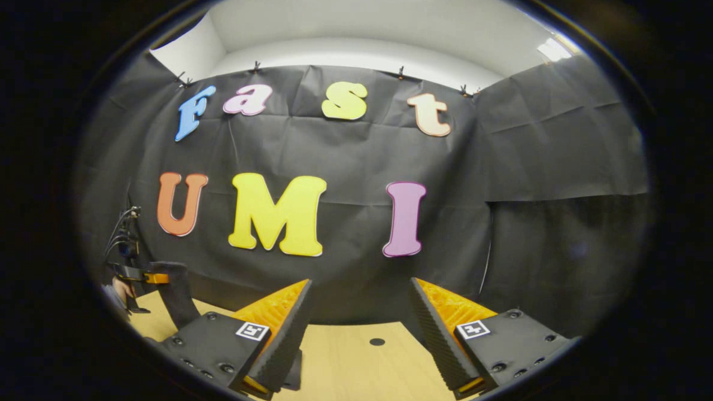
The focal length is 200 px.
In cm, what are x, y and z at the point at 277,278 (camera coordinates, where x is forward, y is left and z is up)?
(63.9, 30.6, -33.8)

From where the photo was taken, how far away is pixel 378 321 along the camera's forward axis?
0.676m

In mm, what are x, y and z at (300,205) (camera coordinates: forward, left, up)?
(722, 218, -22)

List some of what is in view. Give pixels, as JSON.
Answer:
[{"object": "jeans", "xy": [179, 297]}, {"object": "table", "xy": [360, 375]}]

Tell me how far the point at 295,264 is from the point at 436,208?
0.635 meters

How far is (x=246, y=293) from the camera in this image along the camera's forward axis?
1.963 ft

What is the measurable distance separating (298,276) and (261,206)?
13.46 inches

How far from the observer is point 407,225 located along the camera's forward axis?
744 millimetres

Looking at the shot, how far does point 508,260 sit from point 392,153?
0.790 m

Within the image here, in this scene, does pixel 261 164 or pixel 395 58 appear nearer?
pixel 261 164

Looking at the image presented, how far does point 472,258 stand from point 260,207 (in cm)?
97.3

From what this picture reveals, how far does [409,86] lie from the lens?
0.985 metres

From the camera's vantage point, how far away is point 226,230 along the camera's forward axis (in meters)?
0.654

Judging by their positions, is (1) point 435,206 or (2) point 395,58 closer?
(1) point 435,206

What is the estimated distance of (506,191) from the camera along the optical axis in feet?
2.271

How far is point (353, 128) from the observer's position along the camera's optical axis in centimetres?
86.9

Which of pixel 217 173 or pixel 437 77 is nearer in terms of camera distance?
pixel 217 173

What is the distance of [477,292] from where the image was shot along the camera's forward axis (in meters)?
0.731
